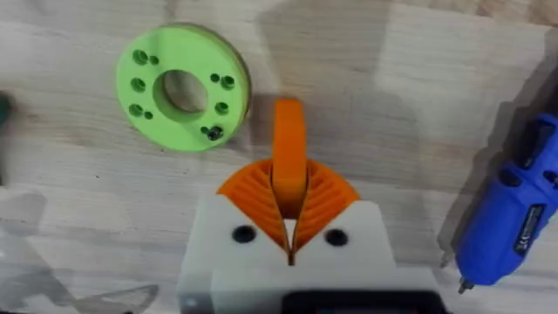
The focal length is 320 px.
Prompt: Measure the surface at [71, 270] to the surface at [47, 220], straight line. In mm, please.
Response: 69 millimeters

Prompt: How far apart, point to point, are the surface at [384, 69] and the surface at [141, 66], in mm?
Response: 165 millimeters

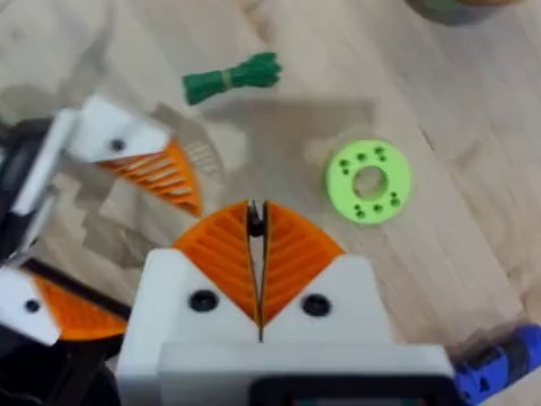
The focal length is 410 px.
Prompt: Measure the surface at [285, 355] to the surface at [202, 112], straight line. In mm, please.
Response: 352 millimeters

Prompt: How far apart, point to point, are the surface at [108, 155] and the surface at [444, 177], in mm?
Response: 359 millimeters

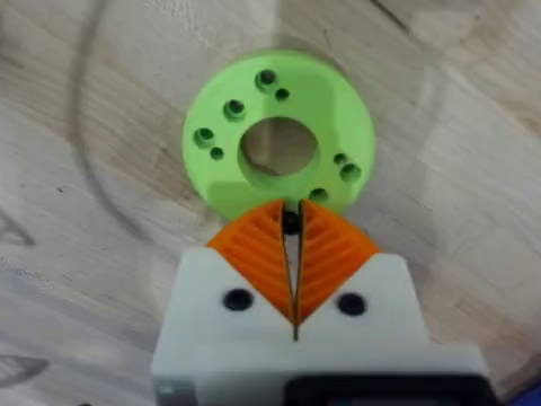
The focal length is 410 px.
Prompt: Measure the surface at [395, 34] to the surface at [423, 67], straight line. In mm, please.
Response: 21 millimeters

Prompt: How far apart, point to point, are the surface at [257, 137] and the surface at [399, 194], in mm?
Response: 83 millimeters

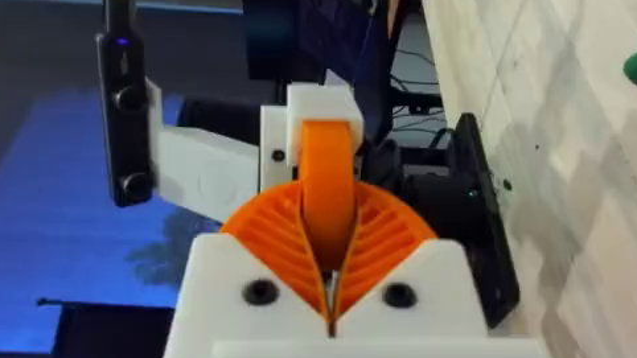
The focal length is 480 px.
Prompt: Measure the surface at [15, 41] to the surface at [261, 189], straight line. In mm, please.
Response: 3416 millimeters

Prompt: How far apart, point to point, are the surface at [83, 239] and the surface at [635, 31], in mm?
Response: 2573 millimeters

